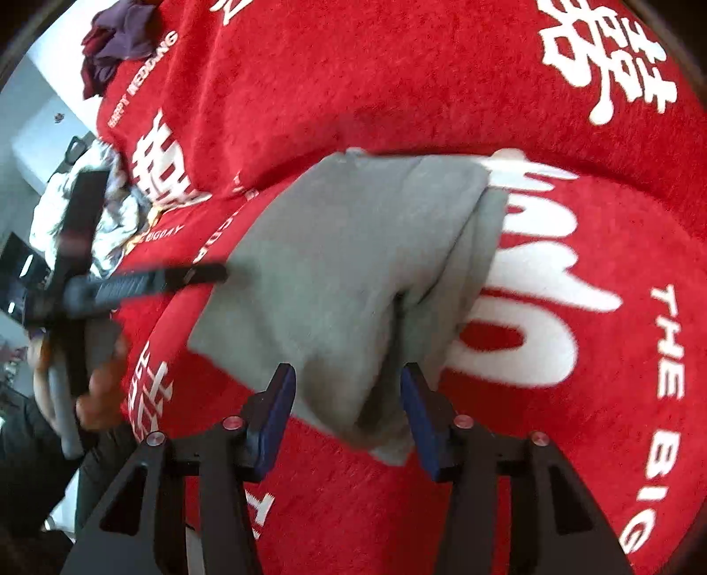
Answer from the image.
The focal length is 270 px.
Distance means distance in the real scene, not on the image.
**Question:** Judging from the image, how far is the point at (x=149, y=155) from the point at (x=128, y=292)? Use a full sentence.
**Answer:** In the real scene, the point at (x=149, y=155) and the point at (x=128, y=292) are separated by 67.3 centimeters, point to point.

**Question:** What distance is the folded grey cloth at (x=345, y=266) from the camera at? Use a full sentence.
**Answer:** Relative to the camera, the folded grey cloth at (x=345, y=266) sits at a depth of 17.9 centimeters.

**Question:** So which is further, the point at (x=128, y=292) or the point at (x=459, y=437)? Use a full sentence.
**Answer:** For the point at (x=128, y=292) versus the point at (x=459, y=437), the deeper object is the point at (x=128, y=292).

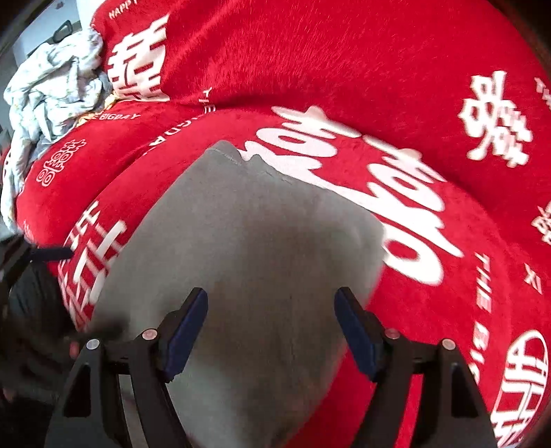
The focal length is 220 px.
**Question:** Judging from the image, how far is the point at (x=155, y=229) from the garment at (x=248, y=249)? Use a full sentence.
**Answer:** In the real scene, the point at (x=155, y=229) and the garment at (x=248, y=249) are separated by 8.7 centimeters, point to point.

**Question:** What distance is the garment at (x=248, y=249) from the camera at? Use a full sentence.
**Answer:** Relative to the camera, the garment at (x=248, y=249) sits at a depth of 16.6 centimeters.

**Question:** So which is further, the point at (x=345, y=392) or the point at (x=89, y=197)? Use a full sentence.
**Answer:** For the point at (x=345, y=392) versus the point at (x=89, y=197), the deeper object is the point at (x=89, y=197).

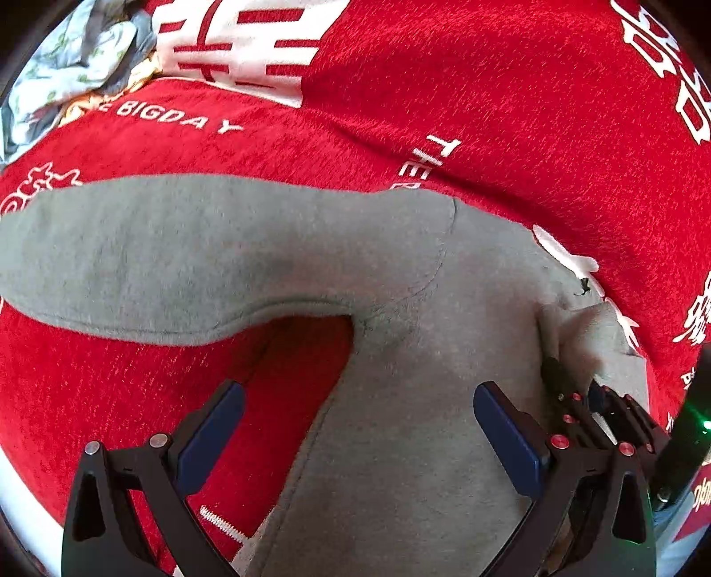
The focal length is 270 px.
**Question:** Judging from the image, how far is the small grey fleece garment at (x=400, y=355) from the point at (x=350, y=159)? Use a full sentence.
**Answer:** In the real scene, the small grey fleece garment at (x=400, y=355) and the point at (x=350, y=159) are separated by 22.3 centimeters, point to point.

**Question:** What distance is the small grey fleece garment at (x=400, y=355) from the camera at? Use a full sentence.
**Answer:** Relative to the camera, the small grey fleece garment at (x=400, y=355) sits at a depth of 14.8 centimeters.

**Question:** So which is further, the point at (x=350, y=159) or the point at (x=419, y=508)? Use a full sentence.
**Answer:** For the point at (x=350, y=159) versus the point at (x=419, y=508), the deeper object is the point at (x=350, y=159).

